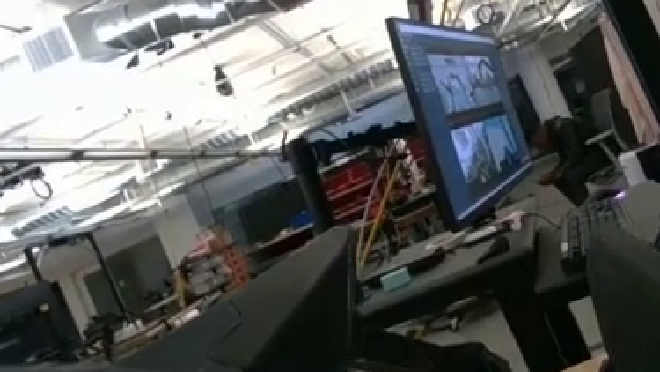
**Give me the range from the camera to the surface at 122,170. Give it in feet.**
17.7 ft

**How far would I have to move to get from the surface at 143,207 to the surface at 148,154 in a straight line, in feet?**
1.6 ft

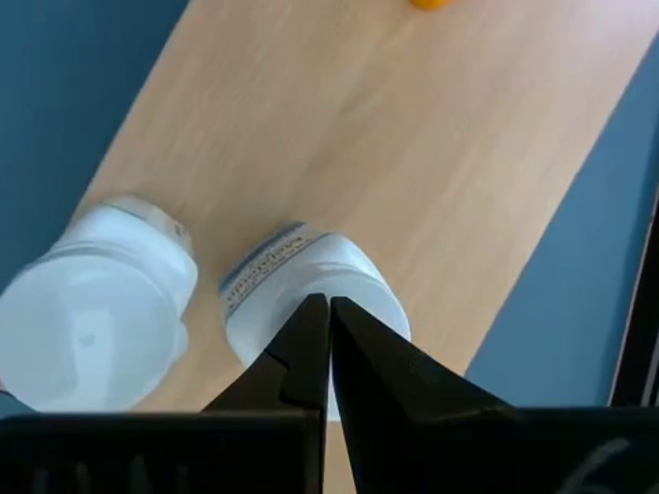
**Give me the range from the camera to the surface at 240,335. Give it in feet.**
0.4 ft

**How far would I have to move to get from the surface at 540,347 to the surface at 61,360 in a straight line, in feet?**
0.9 ft

